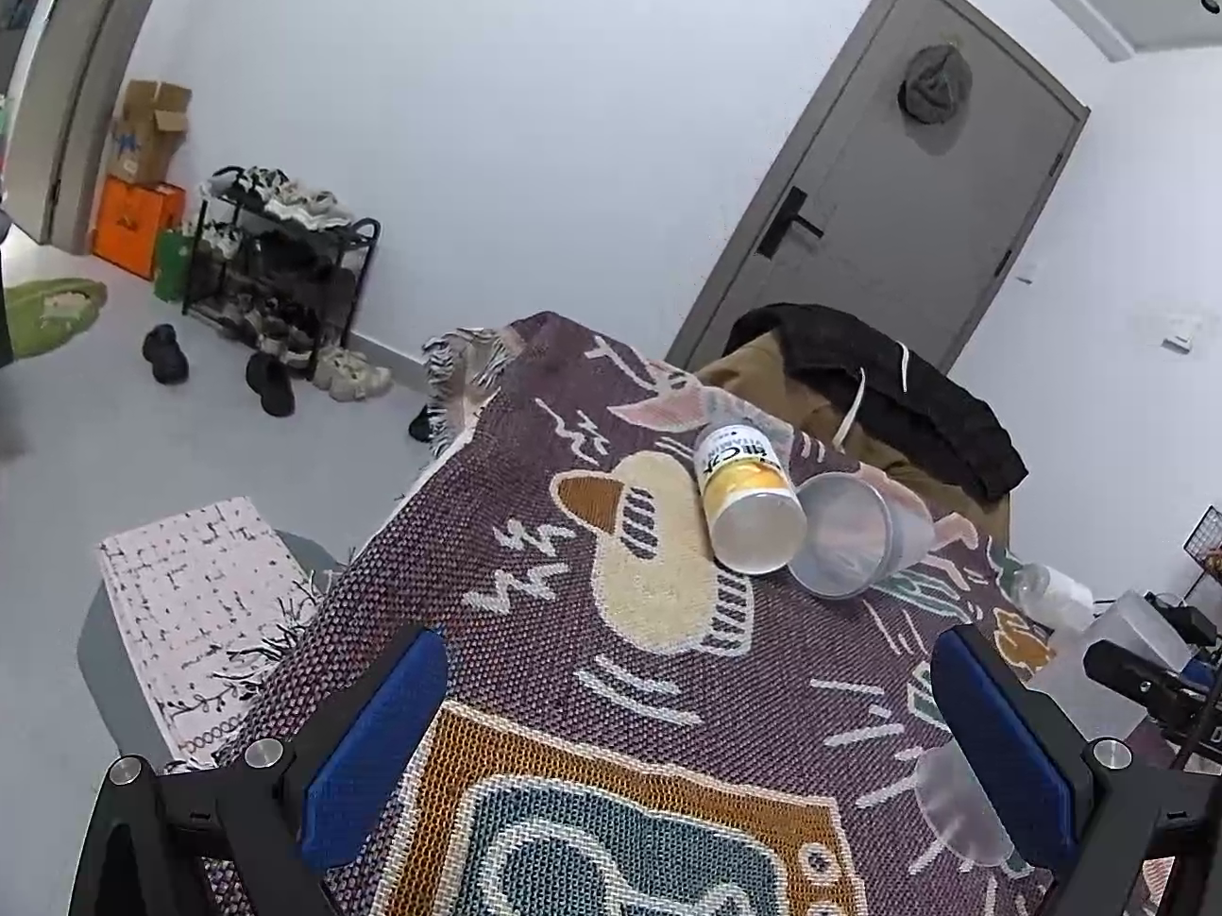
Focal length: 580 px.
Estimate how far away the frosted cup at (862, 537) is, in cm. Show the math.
Actual size ≈ 8.1 cm
Opposite edges: (857, 594), (869, 477)
Size in the image = √((869 - 857)² + (594 - 477)²) = 118 px
Distance from the camera = focal length · actual size / size in the image = 580 · 8.1 / 118 = 39.8 cm
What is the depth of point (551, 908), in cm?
13.8
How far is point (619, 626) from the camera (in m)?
0.276
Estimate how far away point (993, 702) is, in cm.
8.2
